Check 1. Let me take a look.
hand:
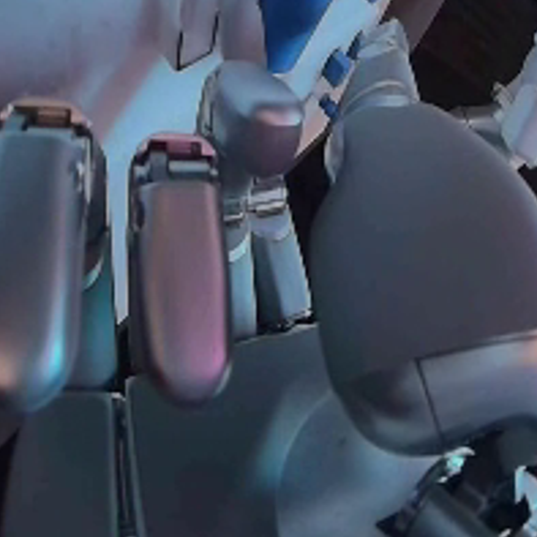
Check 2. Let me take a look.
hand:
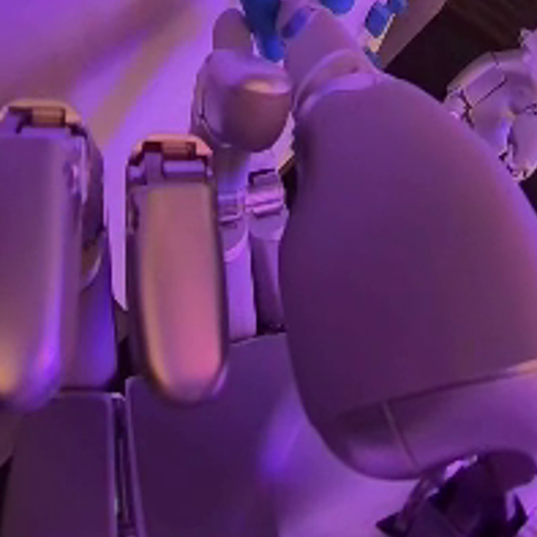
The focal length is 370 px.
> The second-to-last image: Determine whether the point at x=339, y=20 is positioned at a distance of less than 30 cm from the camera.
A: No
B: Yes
B
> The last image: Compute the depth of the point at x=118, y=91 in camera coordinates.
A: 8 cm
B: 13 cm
B
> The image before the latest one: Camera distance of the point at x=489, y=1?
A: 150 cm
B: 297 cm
A
